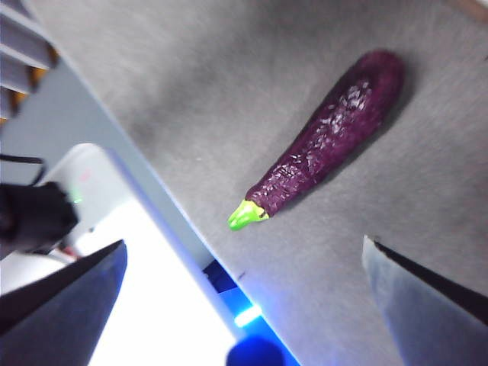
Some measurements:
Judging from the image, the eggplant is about 0.147 meters long.
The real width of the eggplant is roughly 0.038 meters.
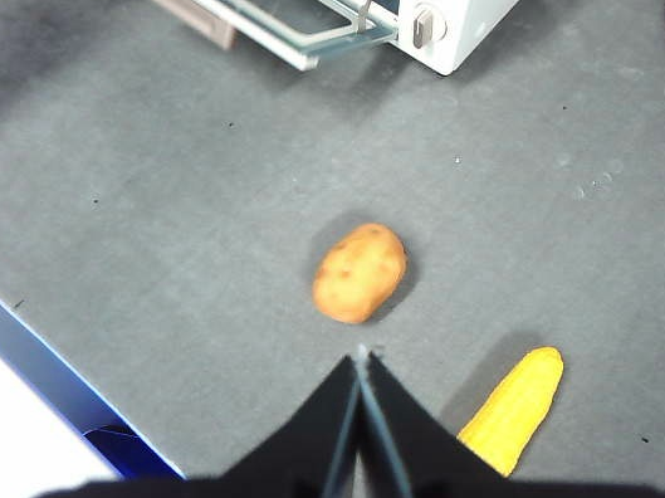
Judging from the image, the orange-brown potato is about 0.090 meters long.
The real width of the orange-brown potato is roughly 0.062 meters.
